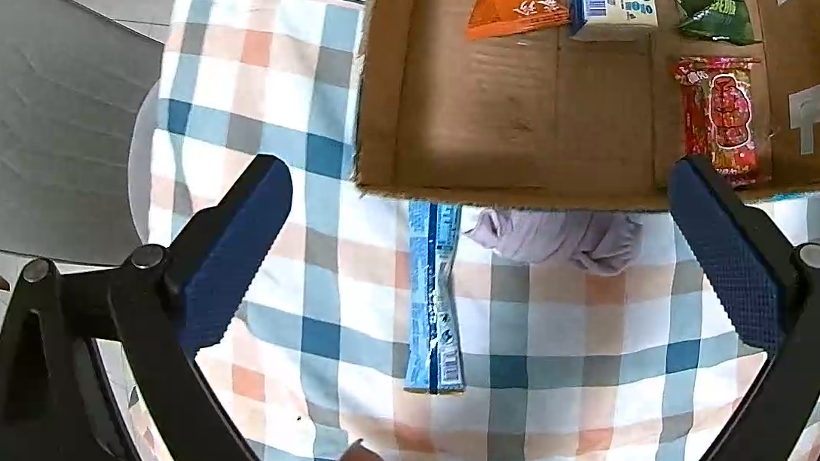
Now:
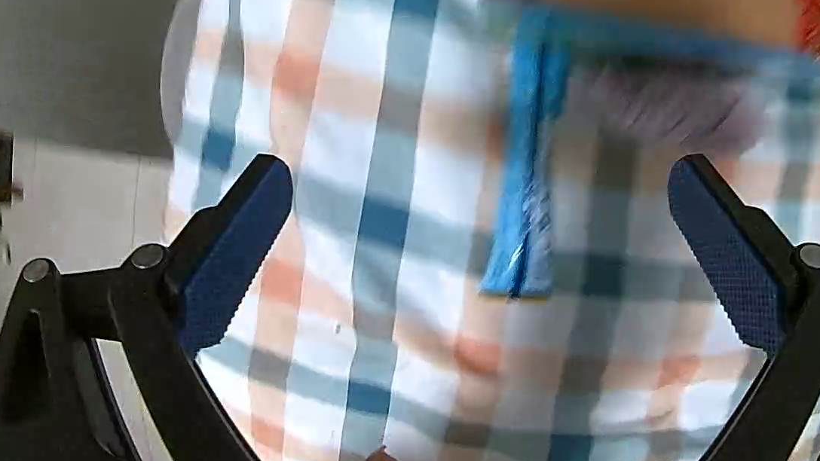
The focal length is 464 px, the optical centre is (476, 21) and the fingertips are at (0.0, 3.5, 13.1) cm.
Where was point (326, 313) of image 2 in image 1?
[287, 407]
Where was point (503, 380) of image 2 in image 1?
[438, 454]
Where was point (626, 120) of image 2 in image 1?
[515, 245]
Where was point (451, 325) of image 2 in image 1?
[388, 414]
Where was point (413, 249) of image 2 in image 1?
[347, 359]
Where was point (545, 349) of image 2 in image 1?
[469, 430]
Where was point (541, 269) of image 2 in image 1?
[452, 370]
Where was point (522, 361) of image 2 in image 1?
[452, 440]
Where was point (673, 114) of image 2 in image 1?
[556, 238]
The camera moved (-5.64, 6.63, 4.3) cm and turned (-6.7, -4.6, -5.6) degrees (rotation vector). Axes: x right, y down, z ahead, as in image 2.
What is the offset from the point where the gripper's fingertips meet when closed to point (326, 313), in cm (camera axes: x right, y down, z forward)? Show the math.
In image 1: (287, 407)
Lens distortion: too large to triangulate
Estimated depth ~ 24.2 cm
Right of the camera ~ -9.6 cm
Down from the camera ~ 18.7 cm
From the fingertips = (right, down, depth) - fingertips = (-9.6, 18.7, 24.2) - (0.0, 3.5, 13.1) = (-9.6, 15.2, 11.1) cm
If I closed now, would that point be between the fingertips? no
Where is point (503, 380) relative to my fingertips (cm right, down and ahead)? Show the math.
In image 1: (438, 454)
Lens distortion: too large to triangulate
Estimated depth ~ 22.9 cm
Right of the camera ~ 1.7 cm
Down from the camera ~ 22.8 cm
From the fingertips = (right, down, depth) - fingertips = (1.7, 22.8, 22.9) - (0.0, 3.5, 13.1) = (1.7, 19.3, 9.8) cm
If I closed now, would that point be between the fingertips? no
